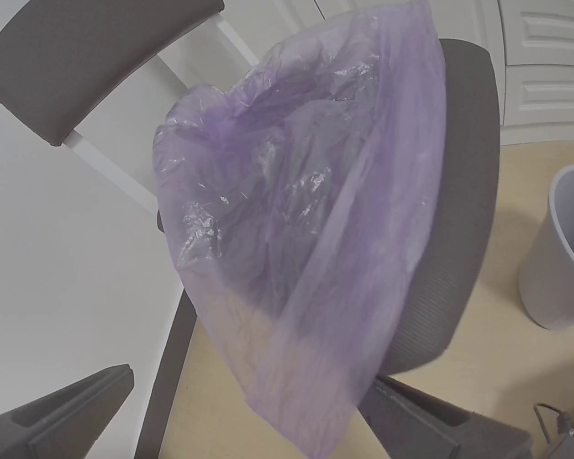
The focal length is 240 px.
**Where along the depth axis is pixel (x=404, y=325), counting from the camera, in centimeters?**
10.3

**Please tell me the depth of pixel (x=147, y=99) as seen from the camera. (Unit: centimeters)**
65.3

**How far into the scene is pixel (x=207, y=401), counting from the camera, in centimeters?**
53.5

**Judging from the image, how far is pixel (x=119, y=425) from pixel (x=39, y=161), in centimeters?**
72.9

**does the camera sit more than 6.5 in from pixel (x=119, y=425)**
Yes.

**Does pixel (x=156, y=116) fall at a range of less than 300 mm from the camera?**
No.

